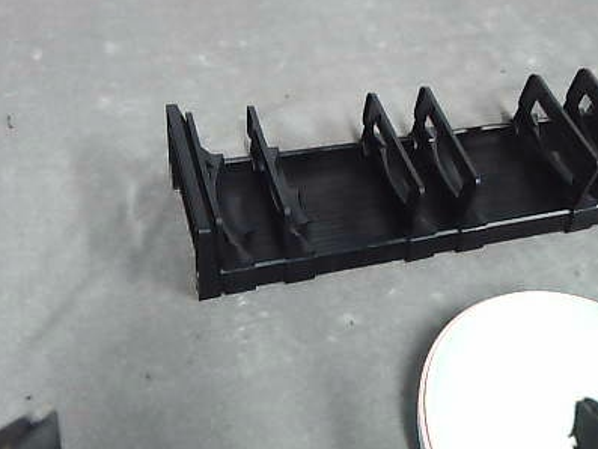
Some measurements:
Question: Distance of the point at (208, 130) from the lens in mm? Just the number.
Answer: 594

Question: nearer the camera? the point at (488, 41) or the point at (378, 409)
Answer: point at (378, 409)

Question: which of the point at (113, 14) and the point at (42, 387) does the camera see from farther away
Answer: point at (113, 14)

